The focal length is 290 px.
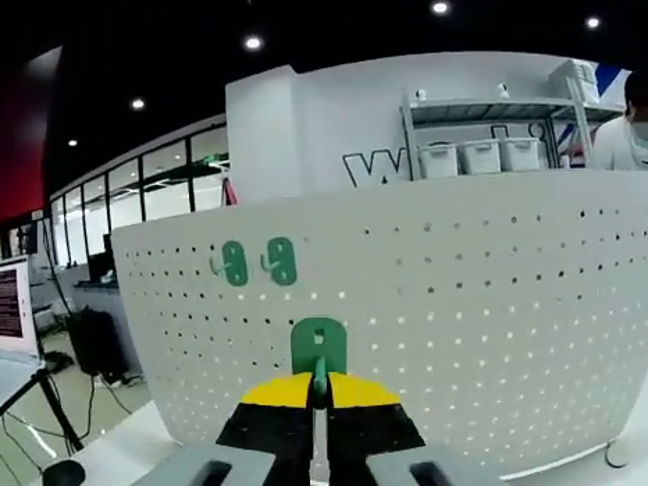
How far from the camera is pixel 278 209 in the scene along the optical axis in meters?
0.259

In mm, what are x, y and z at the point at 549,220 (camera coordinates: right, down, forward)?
(194, -18, 197)

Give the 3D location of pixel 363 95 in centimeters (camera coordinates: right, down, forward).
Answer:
(37.5, -138.0, 249.1)

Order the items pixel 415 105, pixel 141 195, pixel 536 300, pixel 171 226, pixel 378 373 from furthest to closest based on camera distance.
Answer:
pixel 141 195, pixel 415 105, pixel 171 226, pixel 378 373, pixel 536 300

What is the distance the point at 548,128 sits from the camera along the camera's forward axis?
203.1 centimetres

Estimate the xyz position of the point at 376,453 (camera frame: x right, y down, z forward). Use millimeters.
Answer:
(13, 51, 57)

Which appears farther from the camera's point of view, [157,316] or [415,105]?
[415,105]

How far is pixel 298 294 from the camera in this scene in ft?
0.872

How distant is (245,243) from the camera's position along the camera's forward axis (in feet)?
0.896

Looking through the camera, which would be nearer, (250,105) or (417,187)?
(417,187)

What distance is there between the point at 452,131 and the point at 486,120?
1.117 ft

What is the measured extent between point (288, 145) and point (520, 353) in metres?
2.523

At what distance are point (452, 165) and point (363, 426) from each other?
83.13 inches

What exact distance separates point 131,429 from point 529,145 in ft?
8.154

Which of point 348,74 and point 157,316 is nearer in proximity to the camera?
point 157,316

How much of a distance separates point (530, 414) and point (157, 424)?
60.1 centimetres

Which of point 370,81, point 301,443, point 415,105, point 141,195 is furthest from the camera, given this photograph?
point 141,195

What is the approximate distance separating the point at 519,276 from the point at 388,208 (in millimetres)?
131

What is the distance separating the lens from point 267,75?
2478 mm

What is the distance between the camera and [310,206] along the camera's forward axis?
0.825 ft

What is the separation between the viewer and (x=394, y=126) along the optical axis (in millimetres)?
2460

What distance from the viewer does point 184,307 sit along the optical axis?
12.11 inches

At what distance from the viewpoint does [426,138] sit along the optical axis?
2.392 metres
